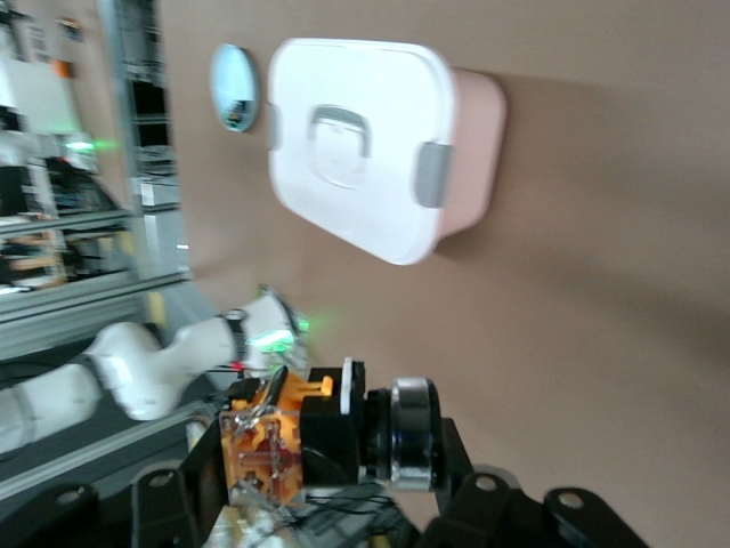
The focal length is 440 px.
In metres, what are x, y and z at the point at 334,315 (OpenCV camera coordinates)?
(-0.069, 0.084, 0.936)

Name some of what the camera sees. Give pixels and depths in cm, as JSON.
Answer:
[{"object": "orange switch", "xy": [261, 449], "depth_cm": 12.9}]

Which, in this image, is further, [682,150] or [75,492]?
[682,150]

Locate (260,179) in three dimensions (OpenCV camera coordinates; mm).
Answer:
(-253, -228, 1046)

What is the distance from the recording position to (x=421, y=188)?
46.8cm

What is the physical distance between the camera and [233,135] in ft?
3.611

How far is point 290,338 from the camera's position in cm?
108.2

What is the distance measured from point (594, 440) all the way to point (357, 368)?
52.7cm

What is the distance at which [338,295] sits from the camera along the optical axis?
91.1cm

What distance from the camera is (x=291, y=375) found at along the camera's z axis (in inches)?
5.66

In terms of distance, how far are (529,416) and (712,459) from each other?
208 millimetres

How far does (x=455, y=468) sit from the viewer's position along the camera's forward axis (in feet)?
0.393

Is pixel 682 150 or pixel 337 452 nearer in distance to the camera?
pixel 337 452

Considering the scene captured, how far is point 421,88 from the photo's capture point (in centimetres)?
43.8

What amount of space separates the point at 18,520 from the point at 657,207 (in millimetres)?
520

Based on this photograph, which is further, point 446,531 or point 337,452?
point 337,452

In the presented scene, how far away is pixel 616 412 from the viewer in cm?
52.0

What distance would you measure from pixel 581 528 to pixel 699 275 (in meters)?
0.438
